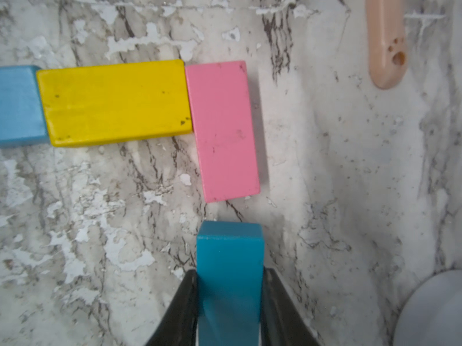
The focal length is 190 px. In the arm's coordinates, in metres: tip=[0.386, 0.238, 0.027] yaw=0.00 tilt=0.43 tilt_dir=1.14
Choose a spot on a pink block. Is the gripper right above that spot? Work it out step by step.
Pink block: at (223, 128)
Going straight down, the gripper lands at: (226, 282)
Gap right in the picture ≈ -0.002 m
Gap up in the picture ≈ 0.070 m
Picture right, in the arm's axes = (cos(yaw), sin(yaw)) = (cos(0.00), sin(0.00)) = (1.000, 0.000)
Picture up, in the arm's axes = (-sin(yaw), cos(yaw)) = (0.000, 1.000)
Move = gap right × picture right + gap up × picture up = -0.002 × (1.000, 0.000) + 0.070 × (0.000, 1.000) = (-0.002, 0.070) m
New position = tip + move = (0.386, 0.238) + (-0.002, 0.070) = (0.384, 0.308) m
Distance to move = √((-0.002)² + 0.070²) = 0.070 m
Lined up (within 0.02 m)? 0.070 ≥ 0.02, so no
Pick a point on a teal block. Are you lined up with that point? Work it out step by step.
Teal block: at (230, 251)
Going straight down, the gripper lands at: (226, 282)
Gap right in the picture ≈ 0.000 m
Gap up in the picture ≈ 0.020 m
Picture right, in the arm's axes = (cos(yaw), sin(yaw)) = (cos(0.00), sin(0.00)) = (1.000, 0.000)
Picture up, in the arm's axes = (-sin(yaw), cos(yaw)) = (0.000, 1.000)
Move = gap right × picture right + gap up × picture up = 0.000 × (1.000, 0.000) + 0.020 × (0.000, 1.000) = (0.000, 0.020) m
New position = tip + move = (0.386, 0.238) + (0.000, 0.020) = (0.386, 0.258) m
Distance to move = √(0.000² + 0.020²) = 0.02000 m
Lined up (within 0.02 m)? 0.02000 ≥ 0.02, so no
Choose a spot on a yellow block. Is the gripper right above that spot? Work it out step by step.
Yellow block: at (115, 102)
Going straight down, the gripper lands at: (226, 282)
Gap right in the picture ≈ -0.049 m
Gap up in the picture ≈ 0.079 m
Picture right, in the arm's axes = (cos(yaw), sin(yaw)) = (cos(0.00), sin(0.00)) = (1.000, 0.000)
Picture up, in the arm's axes = (-sin(yaw), cos(yaw)) = (0.000, 1.000)
Move = gap right × picture right + gap up × picture up = -0.049 × (1.000, 0.000) + 0.079 × (0.000, 1.000) = (-0.049, 0.079) m
New position = tip + move = (0.386, 0.238) + (-0.049, 0.079) = (0.337, 0.317) m
Distance to move = √((-0.049)² + 0.079²) = 0.093 m
Lined up (within 0.02 m)? 0.093 ≥ 0.02, so no
